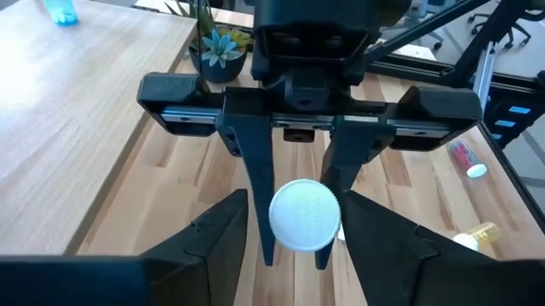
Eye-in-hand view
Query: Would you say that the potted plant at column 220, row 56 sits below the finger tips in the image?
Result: No.
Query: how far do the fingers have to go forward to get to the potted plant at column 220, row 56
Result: Approx. 0.366 m.
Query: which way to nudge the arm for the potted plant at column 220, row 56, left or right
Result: Left.
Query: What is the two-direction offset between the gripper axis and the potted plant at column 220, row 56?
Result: 0.098 m left, 0.054 m up.
